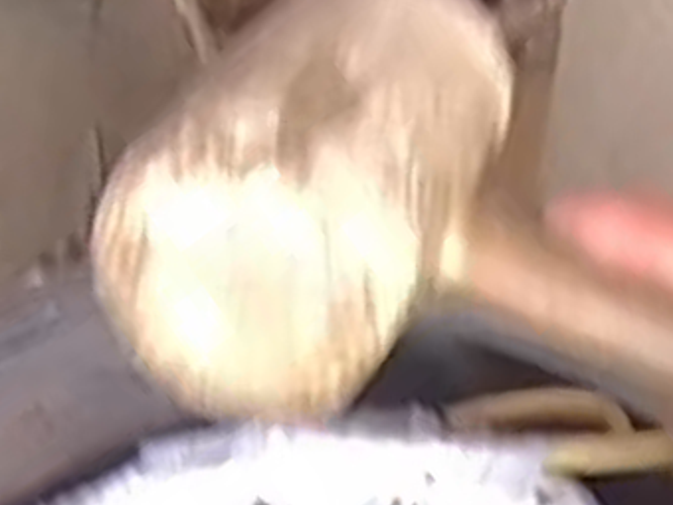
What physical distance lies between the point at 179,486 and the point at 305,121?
0.207 metres

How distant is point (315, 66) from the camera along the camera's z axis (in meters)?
0.312

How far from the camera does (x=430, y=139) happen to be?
1.049ft

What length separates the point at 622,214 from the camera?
1.026 feet

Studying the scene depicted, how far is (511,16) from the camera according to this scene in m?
0.737

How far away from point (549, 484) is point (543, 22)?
1.088ft

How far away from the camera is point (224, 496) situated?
1.565 feet

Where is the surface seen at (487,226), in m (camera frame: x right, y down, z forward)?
(0.034, -0.006, 0.327)

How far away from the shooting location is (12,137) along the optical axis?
101.5cm

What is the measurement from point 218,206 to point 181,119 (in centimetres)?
2.5

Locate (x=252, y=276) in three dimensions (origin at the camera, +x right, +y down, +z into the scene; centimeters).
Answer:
(-1.7, 0.5, 29.4)

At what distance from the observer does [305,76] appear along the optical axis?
310 millimetres

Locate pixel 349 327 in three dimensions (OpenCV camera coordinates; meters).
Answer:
(0.003, 0.015, 0.293)

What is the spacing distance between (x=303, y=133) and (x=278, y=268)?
29 mm

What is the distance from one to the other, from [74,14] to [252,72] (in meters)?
0.763

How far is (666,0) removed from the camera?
3.433 feet

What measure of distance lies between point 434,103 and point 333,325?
0.064m

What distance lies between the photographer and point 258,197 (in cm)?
28.7
